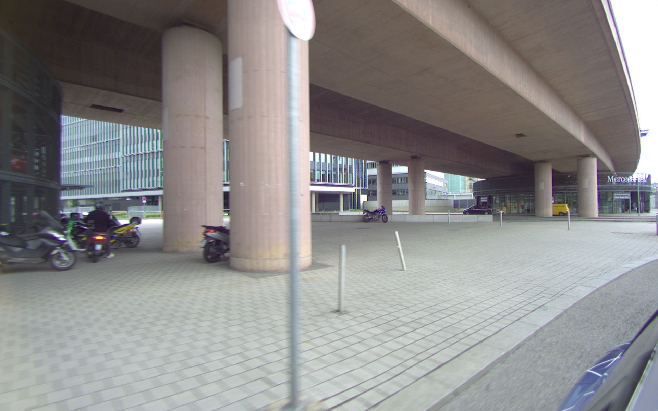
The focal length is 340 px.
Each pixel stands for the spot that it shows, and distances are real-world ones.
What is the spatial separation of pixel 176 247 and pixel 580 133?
3715 centimetres

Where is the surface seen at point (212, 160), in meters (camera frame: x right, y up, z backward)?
(-3.80, 1.34, -11.50)

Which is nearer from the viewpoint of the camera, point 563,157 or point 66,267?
point 66,267

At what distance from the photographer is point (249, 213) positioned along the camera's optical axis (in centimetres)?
758

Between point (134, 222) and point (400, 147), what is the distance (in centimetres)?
3034

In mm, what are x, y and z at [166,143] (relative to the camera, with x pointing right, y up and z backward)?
(-5197, 1840, -11199)

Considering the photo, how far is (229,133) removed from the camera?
317 inches

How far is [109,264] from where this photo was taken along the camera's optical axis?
8698 millimetres

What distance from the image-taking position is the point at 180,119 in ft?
36.4

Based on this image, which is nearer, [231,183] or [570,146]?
[231,183]

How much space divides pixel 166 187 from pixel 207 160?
1.60 metres

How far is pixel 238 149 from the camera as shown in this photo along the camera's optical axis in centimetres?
773

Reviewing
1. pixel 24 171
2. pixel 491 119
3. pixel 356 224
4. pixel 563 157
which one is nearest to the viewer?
pixel 24 171

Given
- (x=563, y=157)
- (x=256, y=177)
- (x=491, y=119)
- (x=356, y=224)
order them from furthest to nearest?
(x=563, y=157)
(x=491, y=119)
(x=356, y=224)
(x=256, y=177)

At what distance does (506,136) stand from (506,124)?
210 inches

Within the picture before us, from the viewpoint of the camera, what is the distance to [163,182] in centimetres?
1123

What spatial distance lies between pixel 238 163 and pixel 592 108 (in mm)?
37581

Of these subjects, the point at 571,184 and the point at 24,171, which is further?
the point at 571,184

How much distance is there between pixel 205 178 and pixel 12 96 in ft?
21.1

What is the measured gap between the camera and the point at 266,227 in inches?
296

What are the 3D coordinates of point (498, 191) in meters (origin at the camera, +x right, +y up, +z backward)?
(36.31, 2.05, -70.94)

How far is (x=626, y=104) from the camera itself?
31.8 metres

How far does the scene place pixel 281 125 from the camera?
301 inches
